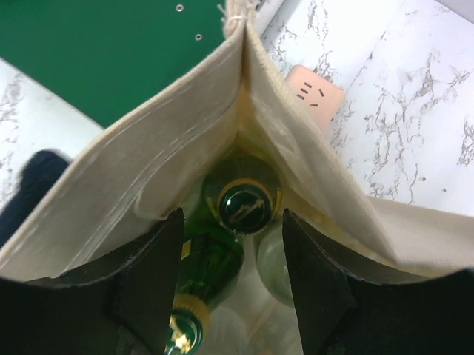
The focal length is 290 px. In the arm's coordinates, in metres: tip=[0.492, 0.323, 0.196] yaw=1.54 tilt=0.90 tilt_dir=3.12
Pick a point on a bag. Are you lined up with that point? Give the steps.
Bag: pixel (126, 183)
Spot straight below the gripper: (232, 218)
Offset right in the image ≈ -0.030 m
Offset up in the image ≈ 0.017 m
Image right, in the arm's axes = (cos(yaw), sin(yaw)) = (cos(1.54), sin(1.54)) = (0.031, 1.000)
Image up, in the arm's axes = (-sin(yaw), cos(yaw)) = (-1.000, 0.031)
Move = offset right × image right + offset up × image up = -0.030 × (0.031, 1.000) + 0.017 × (-1.000, 0.031) = (-0.018, -0.029) m
Target = tip + move = (0.492, 0.323) + (-0.018, -0.029) = (0.474, 0.294) m
Distance to move = √((-0.018)² + (-0.029)²) = 0.034 m
Lined up (within 0.02 m)? 0.034 ≥ 0.02, so no
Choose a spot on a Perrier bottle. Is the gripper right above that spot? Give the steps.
Perrier bottle: pixel (241, 196)
Spot straight below the gripper: (232, 218)
Offset right in the image ≈ 0.005 m
Offset up in the image ≈ 0.011 m
Image right, in the arm's axes = (cos(yaw), sin(yaw)) = (cos(1.54), sin(1.54)) = (0.031, 1.000)
Image up, in the arm's axes = (-sin(yaw), cos(yaw)) = (-1.000, 0.031)
Move = offset right × image right + offset up × image up = 0.005 × (0.031, 1.000) + 0.011 × (-1.000, 0.031) = (-0.011, 0.005) m
Target = tip + move = (0.492, 0.323) + (-0.011, 0.005) = (0.481, 0.328) m
Distance to move = √((-0.011)² + 0.005²) = 0.012 m
Lined up (within 0.02 m)? 0.012 < 0.02, so yes
